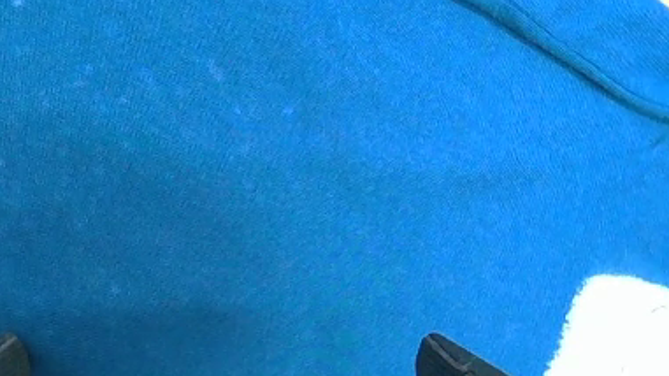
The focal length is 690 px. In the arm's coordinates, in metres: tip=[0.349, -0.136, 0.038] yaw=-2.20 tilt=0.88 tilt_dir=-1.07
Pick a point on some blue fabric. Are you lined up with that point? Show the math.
Blue fabric: pixel (220, 116)
Going straight down, the gripper lands at: (178, 333)
Error right in the picture: about 0.011 m
Error up in the picture: about 0.053 m
Picture right, in the arm's axes = (cos(yaw), sin(yaw)) = (cos(-2.20), sin(-2.20)) = (-0.589, -0.808)
Picture up, in the arm's axes = (-sin(yaw), cos(yaw)) = (0.808, -0.589)
Move = error right * picture right + error up * picture up = 0.011 * (-0.589, -0.808) + 0.053 * (0.808, -0.589) = (0.036, -0.040) m
Goal = tip + move = (0.349, -0.136) + (0.036, -0.040) = (0.385, -0.176) m
Distance to move = sqrt(0.036^2 + (-0.040)^2) = 0.054 m
Lined up (within 0.02 m)? 0.054 >= 0.02, so no
